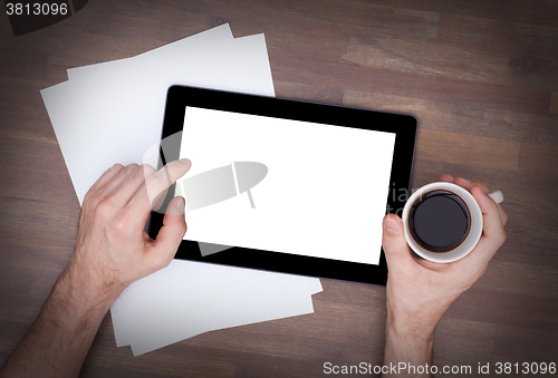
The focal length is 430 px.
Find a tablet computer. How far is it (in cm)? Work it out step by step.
Pixel: (285, 182)
Opposite edges: (160, 157), (403, 204)
Size in pixels = √((403 - 160)² + (204 - 157)²) = 248 px
Actual size ≈ 25.7 cm
Depth = focal length · actual size / size in pixels = 430 · 25.7 / 248 = 44.6 cm
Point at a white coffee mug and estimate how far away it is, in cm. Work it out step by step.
Pixel: (472, 228)
Opposite edges: (411, 246), (499, 191)
Size in pixels = √((499 - 411)² + (246 - 191)²) = 104 px
Actual size ≈ 9.0 cm
Depth = focal length · actual size / size in pixels = 430 · 9.0 / 104 = 37.2 cm
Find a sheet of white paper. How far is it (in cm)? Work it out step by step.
Pixel: (124, 136)
Opposite edges: (137, 56), (207, 330)
Size in pixels = √((207 - 137)² + (330 - 56)²) = 283 px
Actual size ≈ 31.0 cm
Depth = focal length · actual size / size in pixels = 430 · 31.0 / 283 = 47.1 cm
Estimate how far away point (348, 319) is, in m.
0.467
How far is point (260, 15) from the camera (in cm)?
46.6
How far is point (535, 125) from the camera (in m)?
0.461
